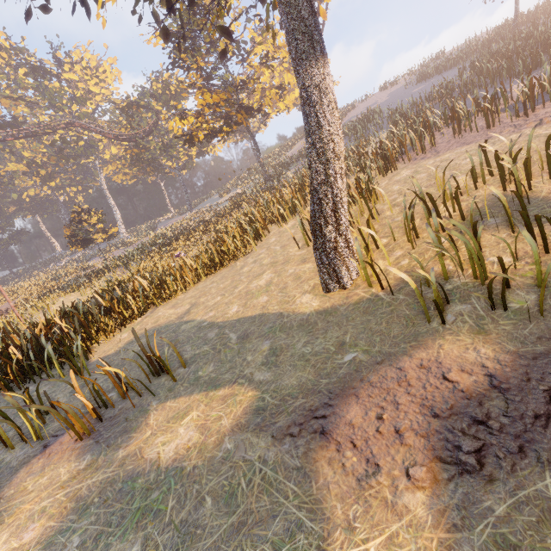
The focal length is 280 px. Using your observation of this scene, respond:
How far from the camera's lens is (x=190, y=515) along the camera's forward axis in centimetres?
282

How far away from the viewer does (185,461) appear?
3.49m

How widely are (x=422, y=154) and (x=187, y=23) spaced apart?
1914cm

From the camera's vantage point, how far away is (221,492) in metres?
2.93

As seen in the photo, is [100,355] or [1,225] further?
[1,225]

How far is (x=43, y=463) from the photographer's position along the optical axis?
4410 millimetres

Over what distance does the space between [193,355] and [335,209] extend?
427cm

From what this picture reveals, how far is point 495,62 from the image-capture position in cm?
1864

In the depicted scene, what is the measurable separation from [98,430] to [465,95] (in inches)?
1004

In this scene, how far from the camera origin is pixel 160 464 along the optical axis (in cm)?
360

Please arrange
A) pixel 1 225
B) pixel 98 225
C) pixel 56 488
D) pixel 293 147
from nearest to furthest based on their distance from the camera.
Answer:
1. pixel 56 488
2. pixel 98 225
3. pixel 293 147
4. pixel 1 225

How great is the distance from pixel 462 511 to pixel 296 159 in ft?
114

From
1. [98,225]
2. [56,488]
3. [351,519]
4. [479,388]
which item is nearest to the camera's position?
[351,519]

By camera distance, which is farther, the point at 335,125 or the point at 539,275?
the point at 335,125

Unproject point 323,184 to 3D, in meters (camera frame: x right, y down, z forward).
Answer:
(0.88, -1.68, 5.09)

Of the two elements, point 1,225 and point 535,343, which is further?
point 1,225

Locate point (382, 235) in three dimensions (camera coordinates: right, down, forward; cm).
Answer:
(274, -102, 704)

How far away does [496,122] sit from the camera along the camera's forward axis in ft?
34.6

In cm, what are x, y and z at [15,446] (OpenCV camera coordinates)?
(-476, 314, 505)

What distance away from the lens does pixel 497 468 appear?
223cm

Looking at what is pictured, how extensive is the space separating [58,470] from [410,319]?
227 inches

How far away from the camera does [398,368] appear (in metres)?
3.48

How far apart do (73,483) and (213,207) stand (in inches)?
1594
